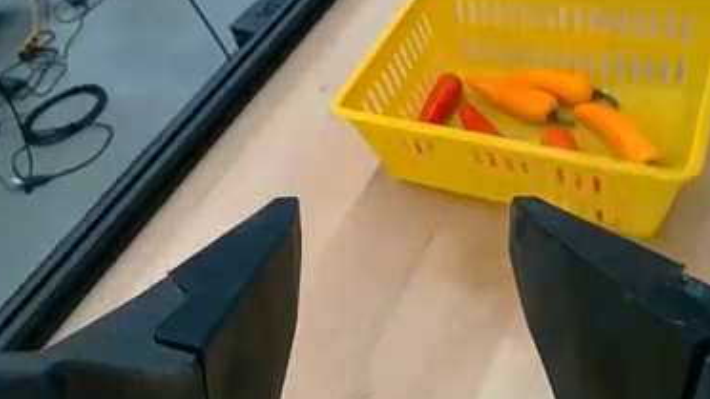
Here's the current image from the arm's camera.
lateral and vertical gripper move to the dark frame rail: left 16.6 cm, then down 13.3 cm
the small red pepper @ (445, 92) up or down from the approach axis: down
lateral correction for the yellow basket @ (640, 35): right 12.7 cm
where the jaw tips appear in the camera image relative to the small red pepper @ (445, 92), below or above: below
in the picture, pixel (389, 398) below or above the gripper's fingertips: below
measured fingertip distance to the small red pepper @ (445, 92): 22.8 cm
